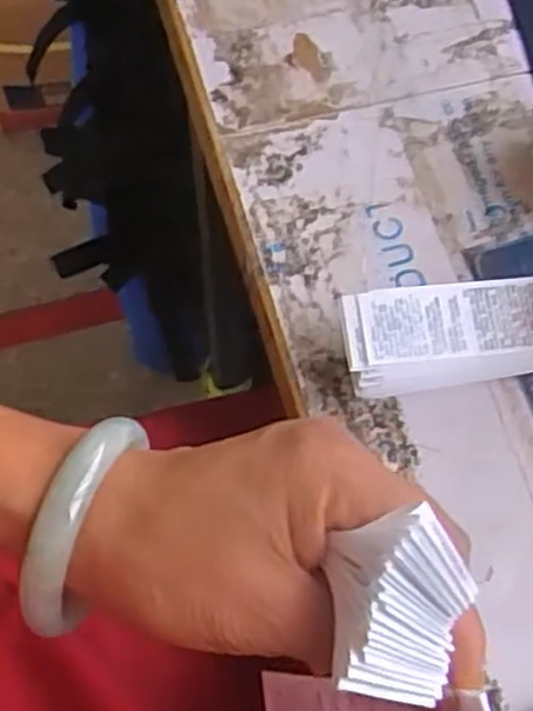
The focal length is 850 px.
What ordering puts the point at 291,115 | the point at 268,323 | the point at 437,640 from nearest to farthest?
1. the point at 437,640
2. the point at 268,323
3. the point at 291,115

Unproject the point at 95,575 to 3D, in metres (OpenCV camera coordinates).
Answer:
(-0.048, 0.062, 0.237)

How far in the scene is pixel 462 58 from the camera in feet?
1.347

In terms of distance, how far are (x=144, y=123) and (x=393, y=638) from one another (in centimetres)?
76.3

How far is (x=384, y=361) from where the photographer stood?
323 millimetres

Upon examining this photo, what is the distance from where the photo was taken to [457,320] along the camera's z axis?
328 mm

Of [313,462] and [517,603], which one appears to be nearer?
[313,462]

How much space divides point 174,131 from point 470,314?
24.52 inches

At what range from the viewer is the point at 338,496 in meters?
0.227

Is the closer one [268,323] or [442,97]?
[268,323]

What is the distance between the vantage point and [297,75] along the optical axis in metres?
0.403

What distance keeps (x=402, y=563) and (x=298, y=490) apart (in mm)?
34

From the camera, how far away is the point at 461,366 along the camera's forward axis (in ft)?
1.073

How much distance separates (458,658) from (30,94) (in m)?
1.127

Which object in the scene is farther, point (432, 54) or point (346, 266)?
point (432, 54)

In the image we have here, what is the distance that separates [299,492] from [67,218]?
1036 millimetres

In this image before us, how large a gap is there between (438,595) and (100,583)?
3.68 inches

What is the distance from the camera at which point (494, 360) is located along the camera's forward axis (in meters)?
0.328

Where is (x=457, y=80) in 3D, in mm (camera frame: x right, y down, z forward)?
(89, -128, 406)

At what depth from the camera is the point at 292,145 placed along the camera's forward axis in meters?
0.390

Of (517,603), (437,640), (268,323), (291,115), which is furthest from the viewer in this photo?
(291,115)

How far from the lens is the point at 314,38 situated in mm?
410

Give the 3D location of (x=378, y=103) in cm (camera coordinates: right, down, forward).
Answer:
(5.1, -11.6, 39.9)
